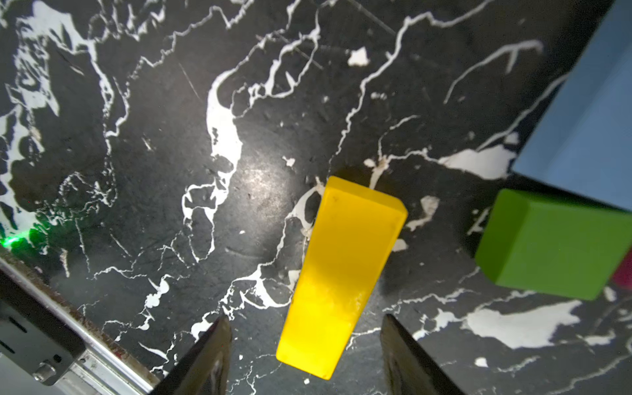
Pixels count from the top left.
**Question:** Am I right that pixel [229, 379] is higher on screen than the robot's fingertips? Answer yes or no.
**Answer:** No.

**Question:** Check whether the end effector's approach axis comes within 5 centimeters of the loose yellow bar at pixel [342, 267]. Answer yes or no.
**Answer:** Yes.

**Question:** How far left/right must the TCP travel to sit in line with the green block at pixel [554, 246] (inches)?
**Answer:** right by 3.1

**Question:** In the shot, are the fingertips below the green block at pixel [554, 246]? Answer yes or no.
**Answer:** Yes.

